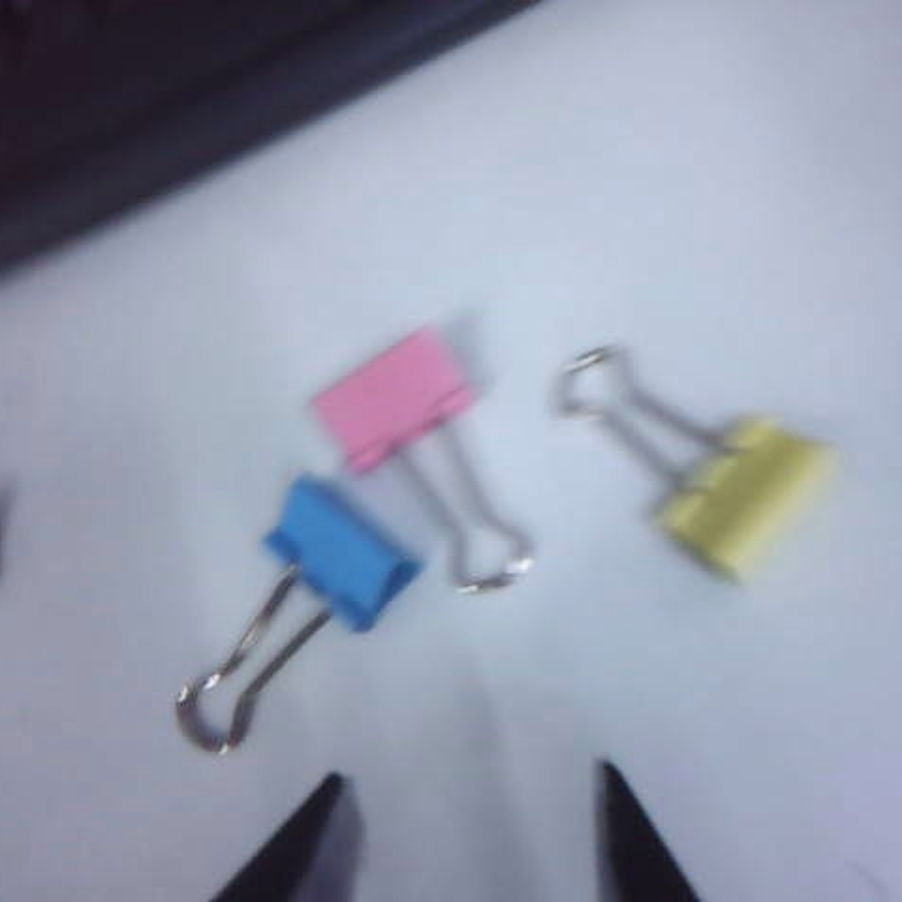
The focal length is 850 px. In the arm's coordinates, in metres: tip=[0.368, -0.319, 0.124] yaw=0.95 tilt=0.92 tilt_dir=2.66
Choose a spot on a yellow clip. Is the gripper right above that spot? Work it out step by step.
Yellow clip: at (752, 495)
Going straight down, the gripper lands at: (551, 802)
Offset right in the image ≈ 0.034 m
Offset up in the image ≈ 0.048 m
Image right, in the arm's axes = (cos(yaw), sin(yaw)) = (cos(0.95), sin(0.95)) = (0.582, 0.813)
Image up, in the arm's axes = (-sin(yaw), cos(yaw)) = (-0.813, 0.582)
Move = offset right × image right + offset up × image up = 0.034 × (0.582, 0.813) + 0.048 × (-0.813, 0.582) = (-0.019, 0.056) m
New position = tip + move = (0.368, -0.319) + (-0.019, 0.056) = (0.349, -0.263) m
Distance to move = √((-0.019)² + 0.056²) = 0.059 m
Lined up (within 0.02 m)? 0.059 ≥ 0.02, so no
